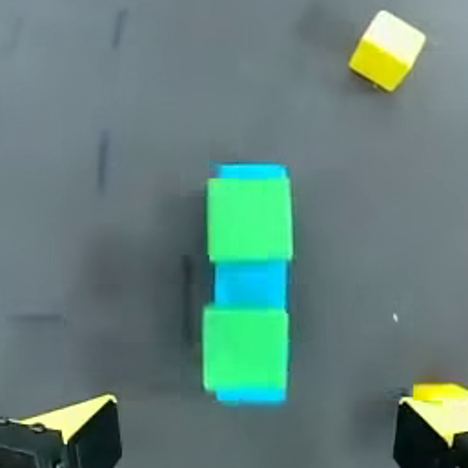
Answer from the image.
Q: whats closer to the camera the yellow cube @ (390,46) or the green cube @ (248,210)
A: the green cube
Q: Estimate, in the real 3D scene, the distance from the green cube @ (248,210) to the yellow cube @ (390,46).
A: approx. 5.1 inches
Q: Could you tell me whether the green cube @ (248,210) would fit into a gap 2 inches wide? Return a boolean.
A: true
